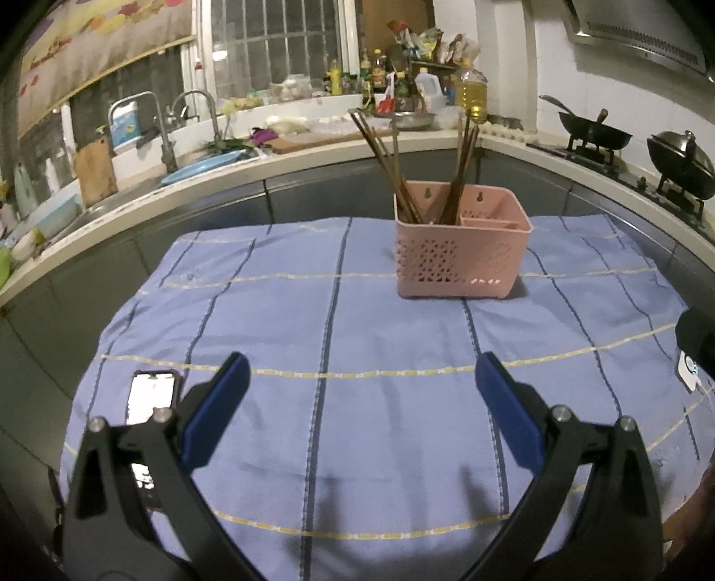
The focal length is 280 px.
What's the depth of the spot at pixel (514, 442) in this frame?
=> 7.1 cm.
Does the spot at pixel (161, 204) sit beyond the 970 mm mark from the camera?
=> No.
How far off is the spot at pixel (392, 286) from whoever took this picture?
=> 36.8 cm.
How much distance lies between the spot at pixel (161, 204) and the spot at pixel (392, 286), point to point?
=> 58.0 cm.
